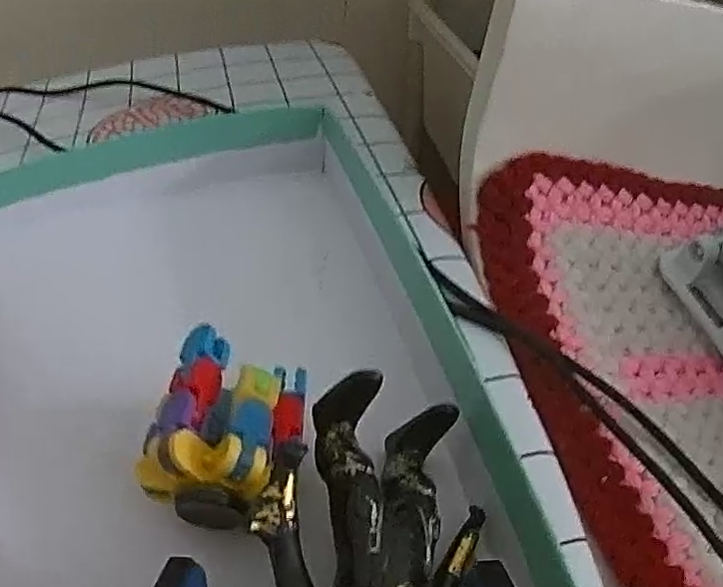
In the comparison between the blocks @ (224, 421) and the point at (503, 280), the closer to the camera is the blocks @ (224, 421).
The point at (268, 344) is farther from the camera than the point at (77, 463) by 0.035 meters.
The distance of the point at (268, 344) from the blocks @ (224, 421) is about 0.061 meters.
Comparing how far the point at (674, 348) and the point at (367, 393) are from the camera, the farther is the point at (674, 348).
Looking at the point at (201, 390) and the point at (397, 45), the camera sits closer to the point at (201, 390).
